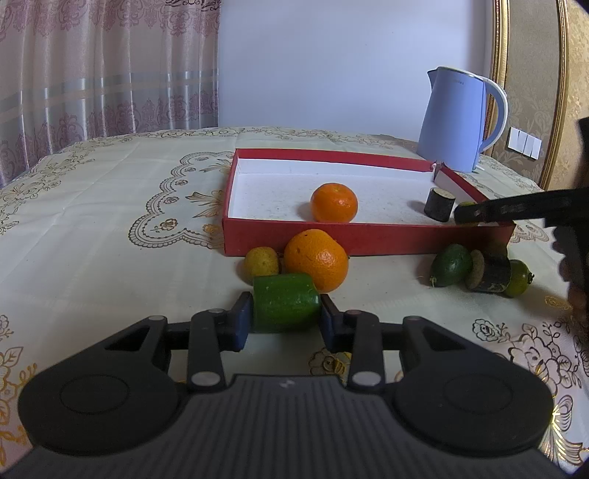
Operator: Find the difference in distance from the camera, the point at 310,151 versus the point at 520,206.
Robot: 0.198 m
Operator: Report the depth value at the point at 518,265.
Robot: 0.177 m
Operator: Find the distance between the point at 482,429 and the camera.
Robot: 0.034 m
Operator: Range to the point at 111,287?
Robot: 0.167 m
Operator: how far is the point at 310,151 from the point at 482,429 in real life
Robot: 0.359 m
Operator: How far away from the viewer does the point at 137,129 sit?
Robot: 0.845 m
